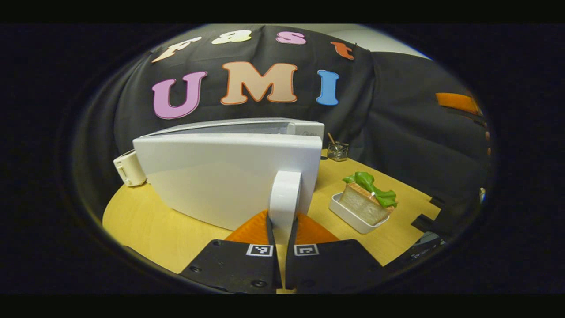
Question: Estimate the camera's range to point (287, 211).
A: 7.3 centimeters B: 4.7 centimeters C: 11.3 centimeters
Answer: C

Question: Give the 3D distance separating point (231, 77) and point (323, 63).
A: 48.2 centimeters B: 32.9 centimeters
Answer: A

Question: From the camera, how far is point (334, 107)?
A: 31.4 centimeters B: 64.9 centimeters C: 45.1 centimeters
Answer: B

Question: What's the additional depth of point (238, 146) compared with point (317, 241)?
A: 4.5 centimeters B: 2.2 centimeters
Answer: A

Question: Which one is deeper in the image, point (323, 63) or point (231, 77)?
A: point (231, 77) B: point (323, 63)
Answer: B

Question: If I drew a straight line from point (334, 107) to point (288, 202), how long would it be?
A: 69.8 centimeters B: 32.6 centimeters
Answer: A

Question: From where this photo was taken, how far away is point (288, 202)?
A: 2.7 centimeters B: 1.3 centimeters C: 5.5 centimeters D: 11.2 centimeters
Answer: D

